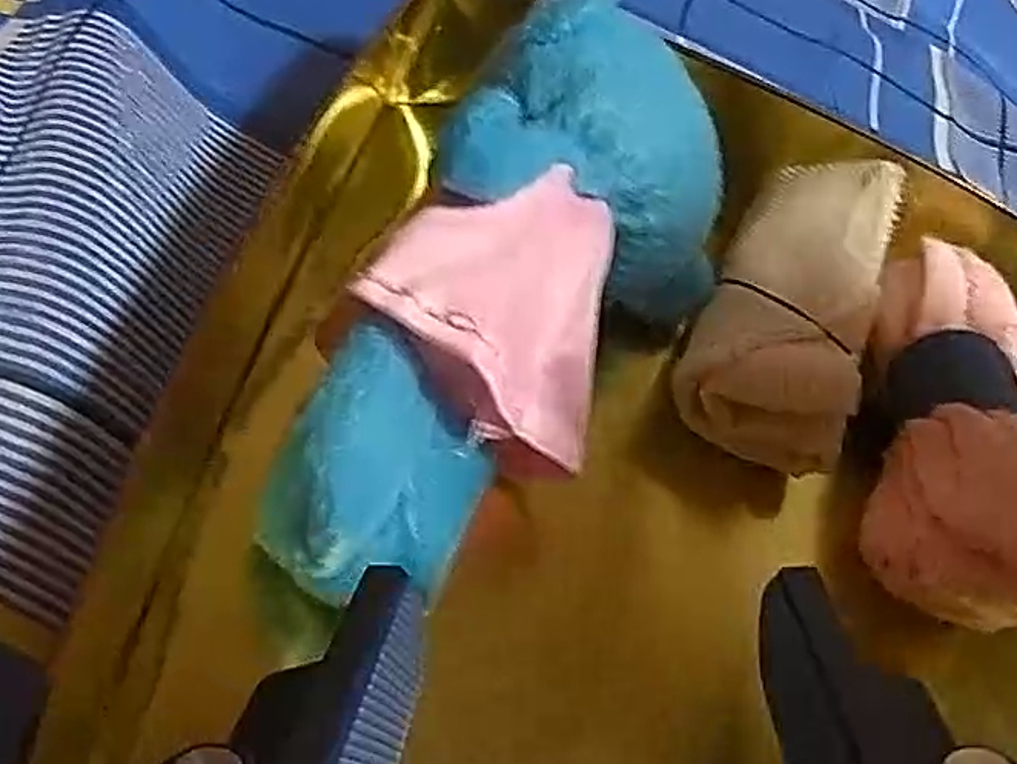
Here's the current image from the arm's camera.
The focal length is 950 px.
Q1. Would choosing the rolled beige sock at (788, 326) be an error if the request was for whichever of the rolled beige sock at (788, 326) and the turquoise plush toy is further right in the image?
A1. no

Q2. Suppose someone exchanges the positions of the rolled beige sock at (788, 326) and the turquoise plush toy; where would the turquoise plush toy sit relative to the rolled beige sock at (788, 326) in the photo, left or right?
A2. right

